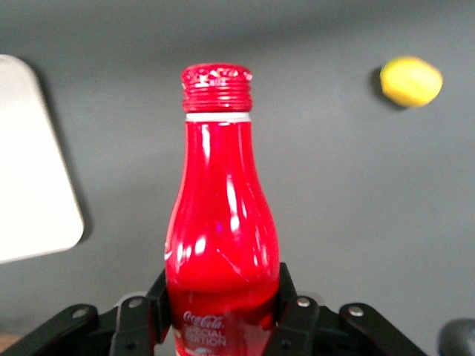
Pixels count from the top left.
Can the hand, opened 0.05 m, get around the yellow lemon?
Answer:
No
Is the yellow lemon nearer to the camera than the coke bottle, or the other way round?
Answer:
The coke bottle
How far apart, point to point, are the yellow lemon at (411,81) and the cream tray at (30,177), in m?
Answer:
0.534 m
